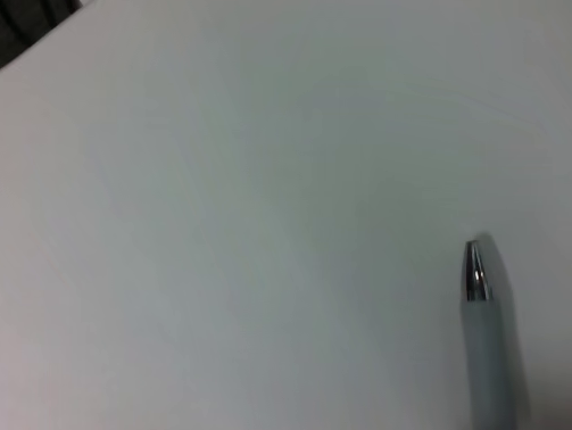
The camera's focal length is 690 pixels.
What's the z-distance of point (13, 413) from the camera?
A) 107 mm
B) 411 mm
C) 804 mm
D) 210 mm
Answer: D)
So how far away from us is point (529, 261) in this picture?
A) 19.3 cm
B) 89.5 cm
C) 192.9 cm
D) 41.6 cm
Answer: A)
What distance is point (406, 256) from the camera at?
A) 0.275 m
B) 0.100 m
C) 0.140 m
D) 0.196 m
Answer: D)
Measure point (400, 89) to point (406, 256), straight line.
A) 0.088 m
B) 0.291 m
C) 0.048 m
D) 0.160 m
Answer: C)
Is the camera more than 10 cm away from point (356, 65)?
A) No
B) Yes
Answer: B)
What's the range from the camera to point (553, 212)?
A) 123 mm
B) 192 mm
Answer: B)
